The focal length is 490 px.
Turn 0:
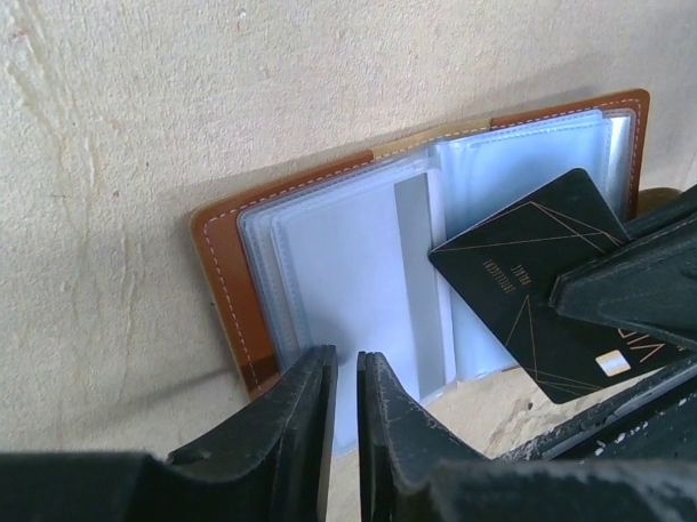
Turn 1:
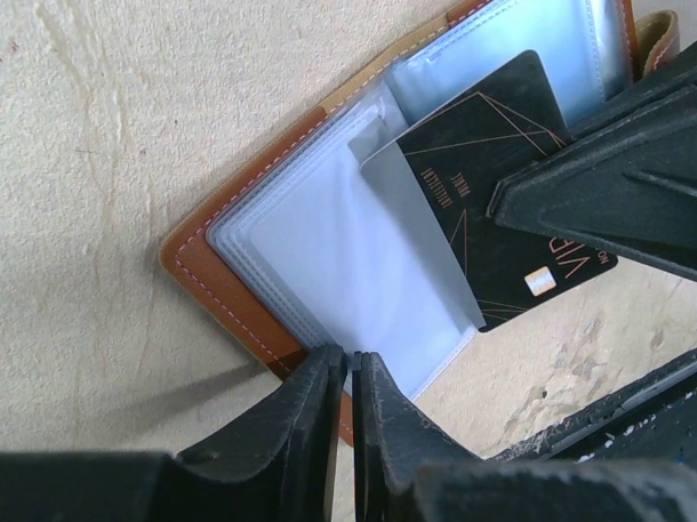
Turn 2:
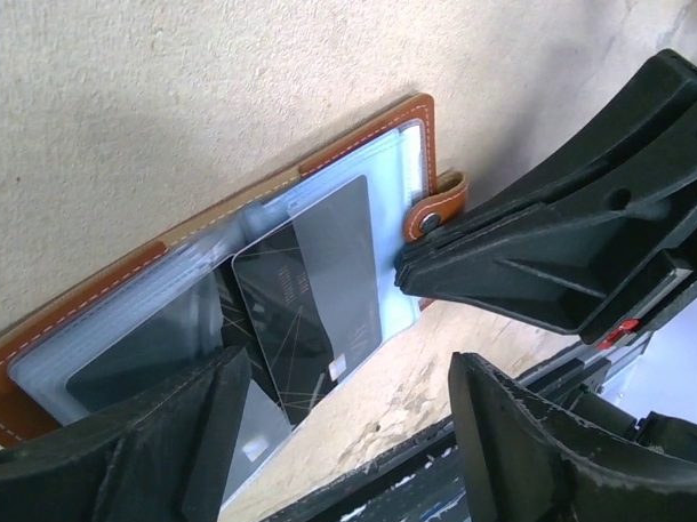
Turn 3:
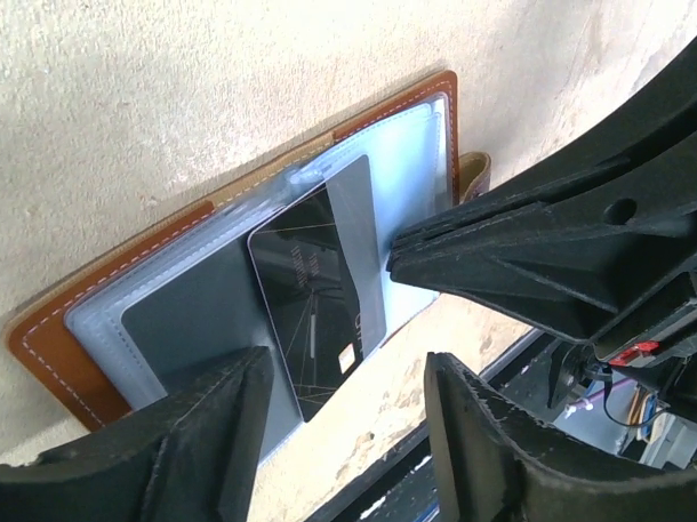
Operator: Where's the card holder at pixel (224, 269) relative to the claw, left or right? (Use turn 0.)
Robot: Left.
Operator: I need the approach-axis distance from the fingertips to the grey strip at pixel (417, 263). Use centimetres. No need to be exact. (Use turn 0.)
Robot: 3 cm.
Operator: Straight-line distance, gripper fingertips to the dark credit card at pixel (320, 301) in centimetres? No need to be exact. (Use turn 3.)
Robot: 3 cm.
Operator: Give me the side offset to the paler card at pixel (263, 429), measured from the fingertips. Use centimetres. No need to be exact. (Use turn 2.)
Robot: Left by 3 cm.
